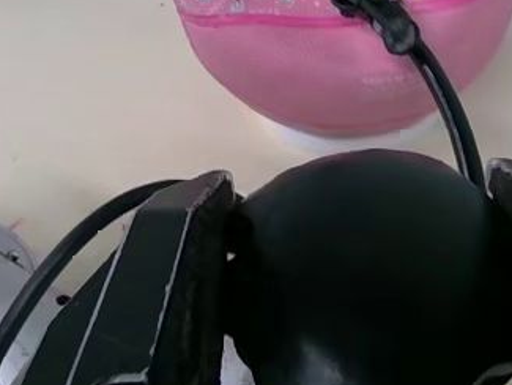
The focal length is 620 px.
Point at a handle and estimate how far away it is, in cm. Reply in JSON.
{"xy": [369, 297], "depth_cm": 7.5}
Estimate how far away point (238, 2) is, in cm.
26.3
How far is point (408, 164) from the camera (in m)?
0.094
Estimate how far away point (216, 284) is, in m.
0.085
